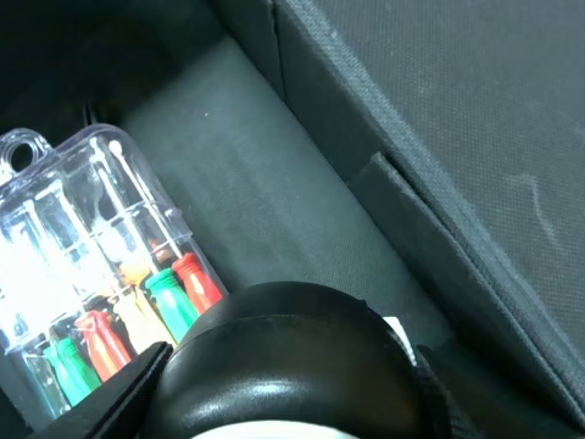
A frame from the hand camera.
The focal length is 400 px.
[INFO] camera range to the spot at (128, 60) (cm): 16.6
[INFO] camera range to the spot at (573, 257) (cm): 8.9
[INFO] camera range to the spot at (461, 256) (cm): 8.8
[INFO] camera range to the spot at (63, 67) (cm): 16.8
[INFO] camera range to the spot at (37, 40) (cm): 15.2
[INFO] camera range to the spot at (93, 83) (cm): 16.7
